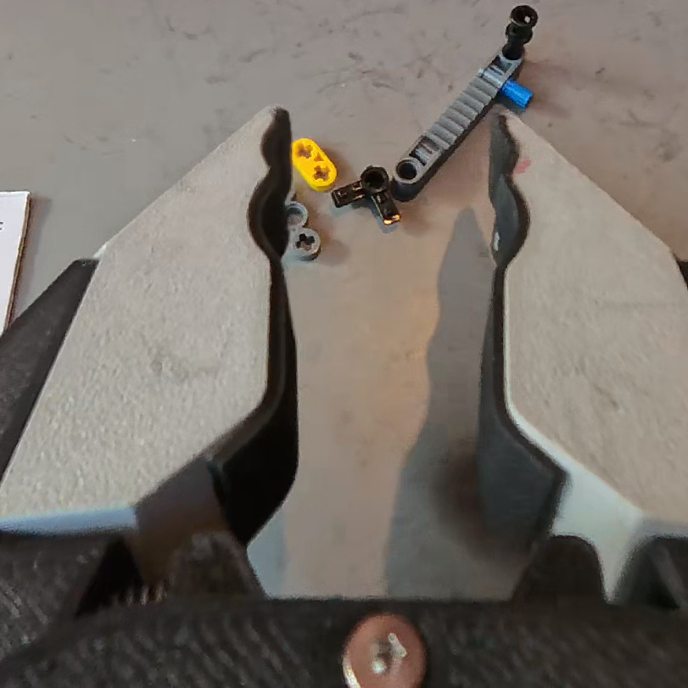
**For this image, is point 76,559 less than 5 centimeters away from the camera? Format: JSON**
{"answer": false}

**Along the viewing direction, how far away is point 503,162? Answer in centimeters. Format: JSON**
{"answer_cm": 11.3}

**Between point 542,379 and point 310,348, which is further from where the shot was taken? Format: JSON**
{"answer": "point 310,348"}

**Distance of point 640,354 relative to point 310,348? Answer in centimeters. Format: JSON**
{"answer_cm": 9.8}

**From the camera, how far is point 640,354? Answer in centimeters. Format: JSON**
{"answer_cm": 8.0}

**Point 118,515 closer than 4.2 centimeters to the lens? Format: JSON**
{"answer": false}

